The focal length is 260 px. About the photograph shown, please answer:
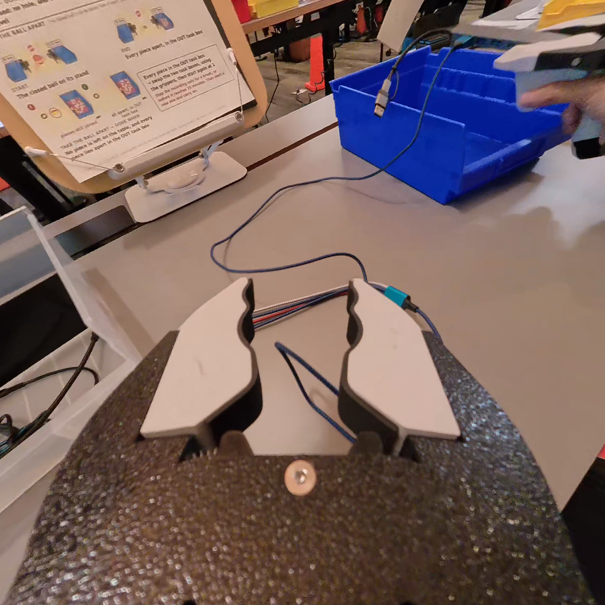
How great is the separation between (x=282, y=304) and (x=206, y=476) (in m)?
0.245

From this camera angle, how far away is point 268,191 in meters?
0.450

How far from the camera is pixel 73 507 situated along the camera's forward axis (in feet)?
0.158

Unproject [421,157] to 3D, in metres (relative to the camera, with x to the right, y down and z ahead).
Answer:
(0.158, -0.193, 0.342)

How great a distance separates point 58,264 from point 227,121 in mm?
303

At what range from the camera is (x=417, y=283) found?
0.930 ft

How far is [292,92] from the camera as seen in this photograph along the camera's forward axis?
305.1 cm

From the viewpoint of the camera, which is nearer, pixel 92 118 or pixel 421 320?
pixel 421 320

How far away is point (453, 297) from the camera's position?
266 mm

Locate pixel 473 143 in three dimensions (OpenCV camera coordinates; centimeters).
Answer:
(28.8, -26.8, 43.1)

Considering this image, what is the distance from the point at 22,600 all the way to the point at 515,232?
1.374ft

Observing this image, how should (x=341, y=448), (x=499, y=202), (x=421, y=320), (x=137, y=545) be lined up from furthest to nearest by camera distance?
(x=499, y=202), (x=421, y=320), (x=341, y=448), (x=137, y=545)

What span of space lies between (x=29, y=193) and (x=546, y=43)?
989mm

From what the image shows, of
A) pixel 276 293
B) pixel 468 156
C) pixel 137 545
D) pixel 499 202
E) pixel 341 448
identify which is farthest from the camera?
pixel 468 156

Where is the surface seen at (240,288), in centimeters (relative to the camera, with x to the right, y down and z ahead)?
(-2.8, -0.7, 11.5)

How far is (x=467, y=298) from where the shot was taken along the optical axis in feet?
0.863

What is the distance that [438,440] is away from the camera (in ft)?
0.195

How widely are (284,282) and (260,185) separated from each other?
246 millimetres

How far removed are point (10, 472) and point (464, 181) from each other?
1.658ft

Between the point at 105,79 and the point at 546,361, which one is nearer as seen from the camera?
the point at 546,361

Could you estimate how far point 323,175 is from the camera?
45.4 cm

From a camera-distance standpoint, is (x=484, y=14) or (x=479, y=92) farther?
(x=484, y=14)

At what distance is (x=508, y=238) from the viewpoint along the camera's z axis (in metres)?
0.301
